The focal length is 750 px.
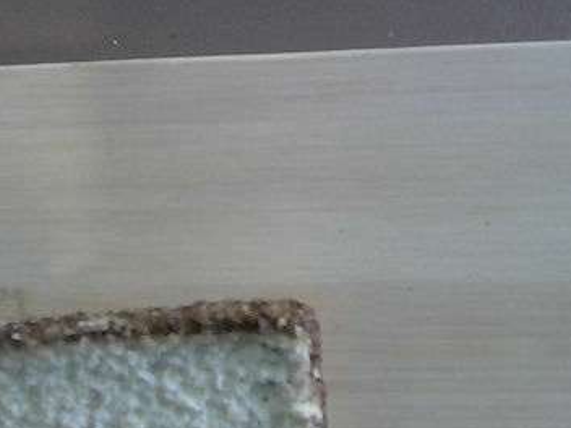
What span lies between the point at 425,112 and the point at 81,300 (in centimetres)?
9.2

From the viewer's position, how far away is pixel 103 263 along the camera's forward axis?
0.177 meters

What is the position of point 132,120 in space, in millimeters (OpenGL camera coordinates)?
(-37, 22, -176)

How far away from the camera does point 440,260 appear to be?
17.7 cm

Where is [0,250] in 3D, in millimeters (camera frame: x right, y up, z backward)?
(-69, -9, -177)

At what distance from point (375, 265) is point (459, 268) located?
0.74 inches

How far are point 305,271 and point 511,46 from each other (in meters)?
0.070

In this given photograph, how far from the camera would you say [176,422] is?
0.574ft

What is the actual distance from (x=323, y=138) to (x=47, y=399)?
8.9cm

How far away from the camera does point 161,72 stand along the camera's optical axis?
175 mm

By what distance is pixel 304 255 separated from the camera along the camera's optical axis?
0.582 feet

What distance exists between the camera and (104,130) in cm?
17.6

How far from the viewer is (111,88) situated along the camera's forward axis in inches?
6.90

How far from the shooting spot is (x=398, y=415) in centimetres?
17.9

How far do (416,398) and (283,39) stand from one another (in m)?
0.091

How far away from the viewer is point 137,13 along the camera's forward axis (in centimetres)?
18.7

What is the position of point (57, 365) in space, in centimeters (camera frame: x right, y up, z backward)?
(-5.3, -3.5, -17.4)

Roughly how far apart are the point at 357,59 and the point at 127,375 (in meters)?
0.091
